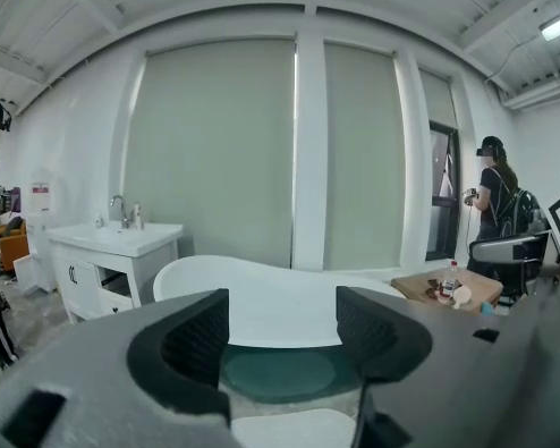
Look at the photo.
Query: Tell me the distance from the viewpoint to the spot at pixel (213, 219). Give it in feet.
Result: Close to 4.3 ft.
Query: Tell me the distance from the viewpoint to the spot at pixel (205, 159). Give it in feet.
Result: That's 4.0 ft.
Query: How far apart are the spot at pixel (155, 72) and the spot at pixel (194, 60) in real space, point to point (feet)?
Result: 1.4 ft or so.
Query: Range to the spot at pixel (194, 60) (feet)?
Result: It's 3.5 ft away.
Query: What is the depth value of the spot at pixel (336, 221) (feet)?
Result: It's 4.4 ft away.
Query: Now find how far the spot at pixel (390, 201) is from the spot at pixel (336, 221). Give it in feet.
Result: Around 1.8 ft, point to point.
